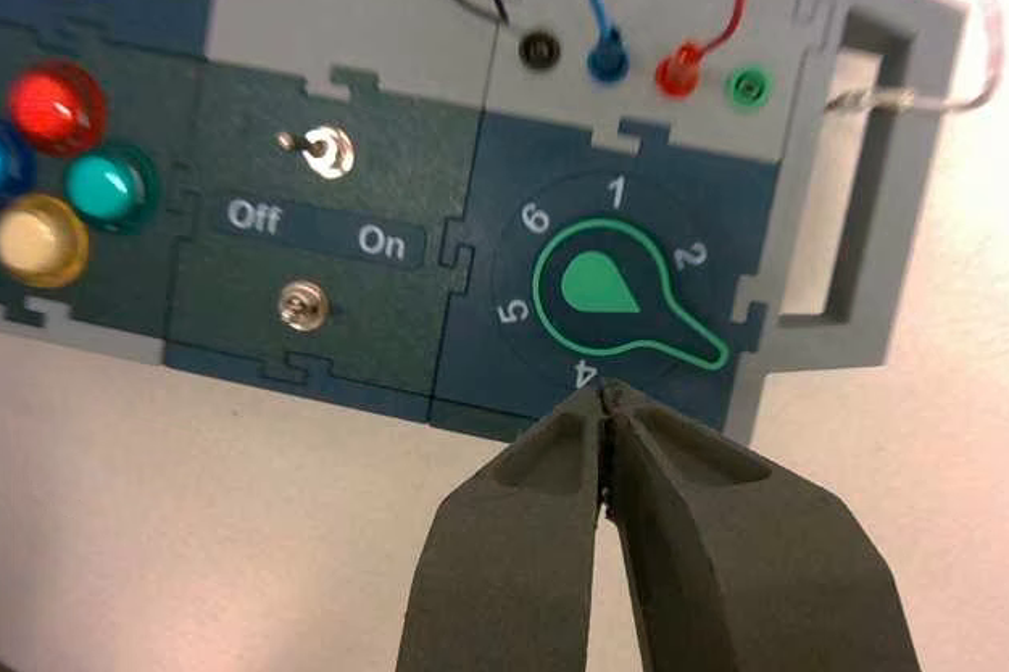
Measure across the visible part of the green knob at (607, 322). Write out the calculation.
Actual size ≈ 3.8 cm
Endpoints: (568, 349), (670, 279)
Size in pixels = sqrt((670 - 568)^2 + (349 - 279)^2) = 124 px
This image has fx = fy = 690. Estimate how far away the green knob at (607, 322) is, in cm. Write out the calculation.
Depth = focal length * actual size / size in pixels = 690 * 3.8 / 124 = 21.1 cm
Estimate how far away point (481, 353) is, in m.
0.236
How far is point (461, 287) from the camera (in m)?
0.235
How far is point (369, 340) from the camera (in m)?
0.239
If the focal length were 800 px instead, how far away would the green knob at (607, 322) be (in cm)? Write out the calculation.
Depth = focal length * actual size / size in pixels = 800 * 3.8 / 124 = 24.5 cm
